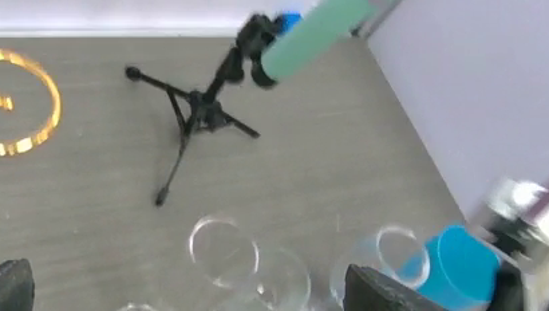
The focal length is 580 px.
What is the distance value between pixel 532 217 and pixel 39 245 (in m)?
0.44

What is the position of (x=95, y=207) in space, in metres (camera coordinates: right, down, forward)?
(-0.194, 0.055, 0.606)

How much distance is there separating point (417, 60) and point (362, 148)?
206 millimetres

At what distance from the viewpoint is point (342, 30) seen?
1.595ft

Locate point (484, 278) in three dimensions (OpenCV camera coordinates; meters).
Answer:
(0.208, 0.124, 0.604)

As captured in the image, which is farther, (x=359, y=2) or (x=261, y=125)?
(x=261, y=125)

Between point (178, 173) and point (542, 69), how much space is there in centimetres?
51.0

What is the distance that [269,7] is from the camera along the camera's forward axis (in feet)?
2.97

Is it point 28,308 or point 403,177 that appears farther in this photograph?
point 403,177

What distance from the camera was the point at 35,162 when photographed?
59.9 cm

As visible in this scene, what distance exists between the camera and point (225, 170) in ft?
2.37

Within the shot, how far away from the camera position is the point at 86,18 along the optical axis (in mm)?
743

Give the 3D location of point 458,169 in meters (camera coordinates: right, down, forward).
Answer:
(0.278, 0.024, 0.933)

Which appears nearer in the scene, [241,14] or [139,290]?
[139,290]

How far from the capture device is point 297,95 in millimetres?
869

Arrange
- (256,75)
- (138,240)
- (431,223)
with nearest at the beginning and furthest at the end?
(256,75), (138,240), (431,223)

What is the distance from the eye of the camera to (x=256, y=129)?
79.0 centimetres

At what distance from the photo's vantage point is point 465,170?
0.93 m

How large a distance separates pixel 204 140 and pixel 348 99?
11.13 inches

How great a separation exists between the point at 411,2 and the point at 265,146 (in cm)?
38.6

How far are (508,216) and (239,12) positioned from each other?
64.4 centimetres

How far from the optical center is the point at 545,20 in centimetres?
82.9

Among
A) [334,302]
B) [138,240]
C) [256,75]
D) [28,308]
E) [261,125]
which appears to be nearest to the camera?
[28,308]
